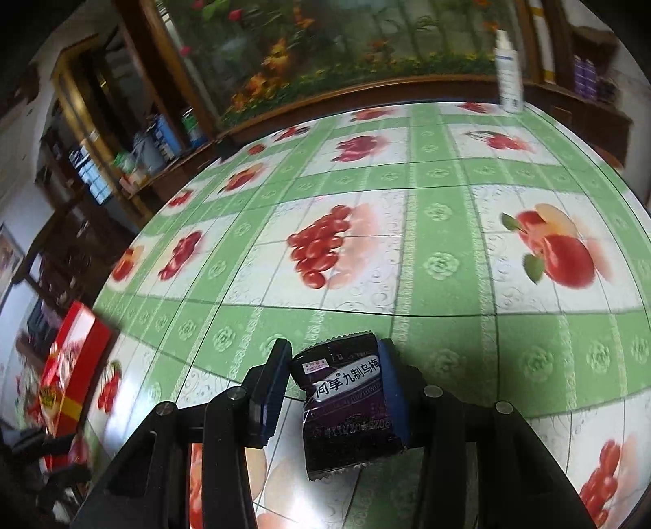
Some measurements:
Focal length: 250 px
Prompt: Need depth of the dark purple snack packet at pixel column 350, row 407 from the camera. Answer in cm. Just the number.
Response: 9.6

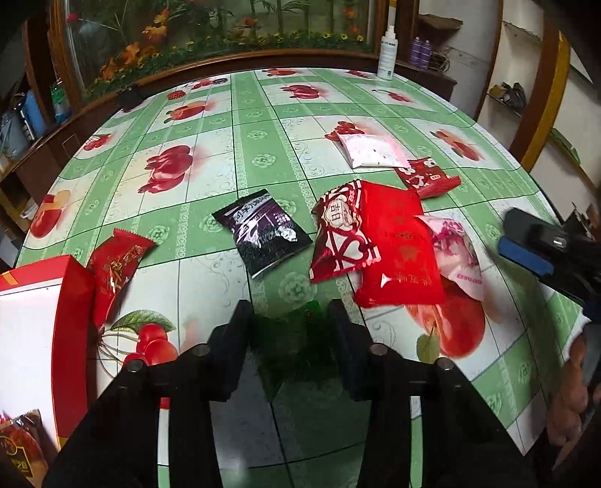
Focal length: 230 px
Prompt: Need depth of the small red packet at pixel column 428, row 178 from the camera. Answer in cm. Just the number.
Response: 17.3

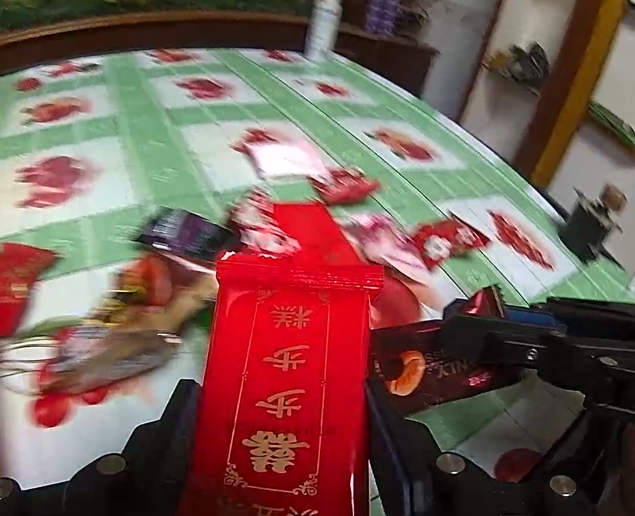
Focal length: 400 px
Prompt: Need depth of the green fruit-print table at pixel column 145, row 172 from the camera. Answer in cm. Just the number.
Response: 31.8

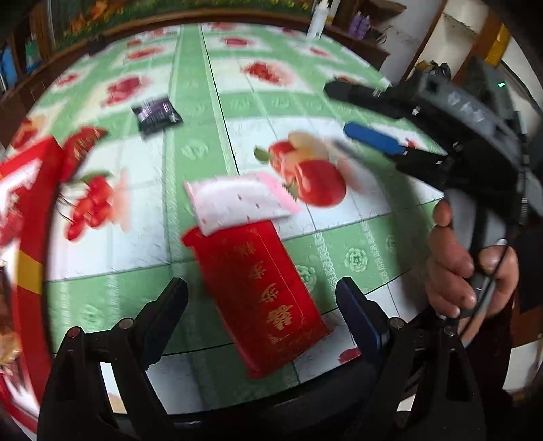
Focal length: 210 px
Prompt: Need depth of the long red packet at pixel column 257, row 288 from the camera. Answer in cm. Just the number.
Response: 11.1

